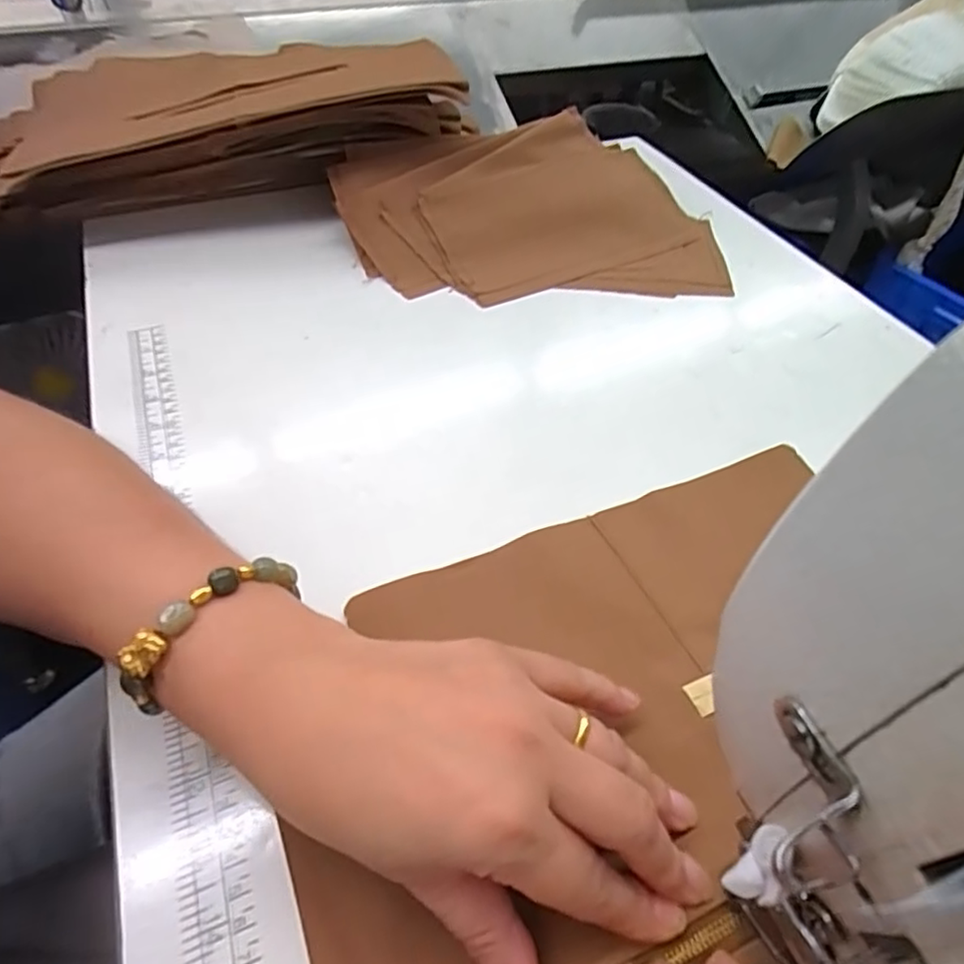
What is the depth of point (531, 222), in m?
0.494
